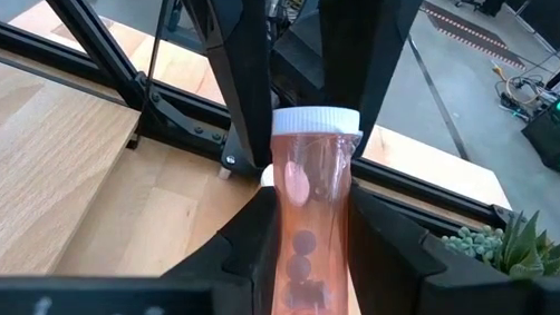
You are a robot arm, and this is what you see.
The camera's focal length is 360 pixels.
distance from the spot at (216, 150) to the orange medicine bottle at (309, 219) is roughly 31 cm
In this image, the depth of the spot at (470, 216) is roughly 50 cm.
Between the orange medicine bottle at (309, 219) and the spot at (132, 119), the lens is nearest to the orange medicine bottle at (309, 219).
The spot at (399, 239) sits 8 cm from the camera.
